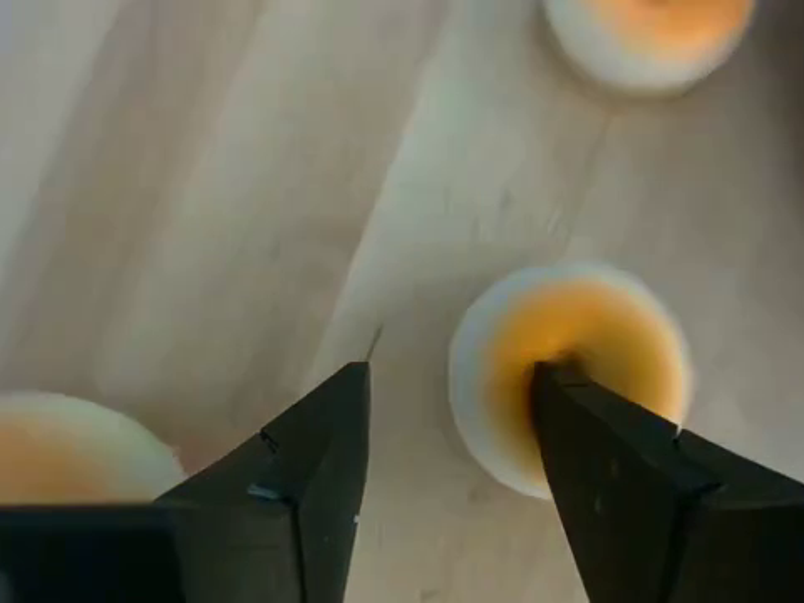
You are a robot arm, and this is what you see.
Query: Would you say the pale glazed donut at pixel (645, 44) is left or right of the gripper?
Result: right
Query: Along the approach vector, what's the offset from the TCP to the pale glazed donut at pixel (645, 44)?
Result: 0.037 m
